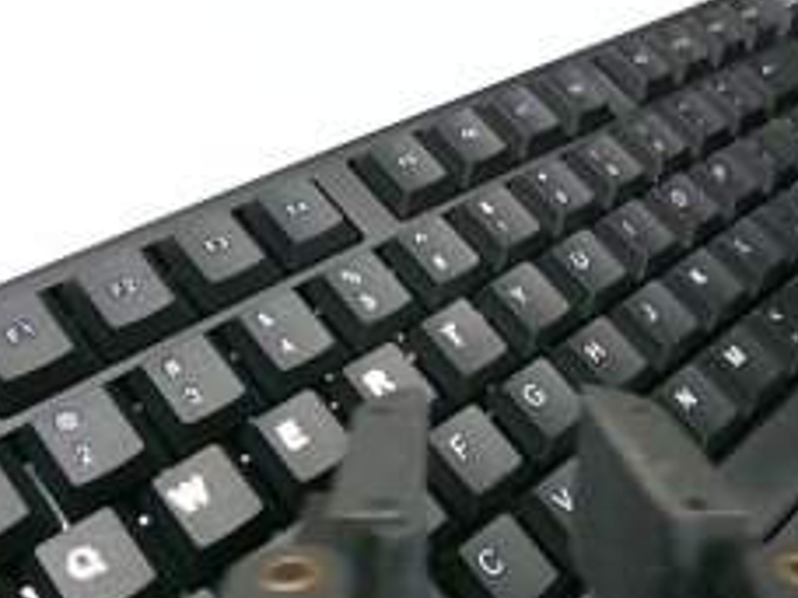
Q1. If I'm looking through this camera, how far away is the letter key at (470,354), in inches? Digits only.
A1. 5.8

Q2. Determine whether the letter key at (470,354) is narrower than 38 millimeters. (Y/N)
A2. Y

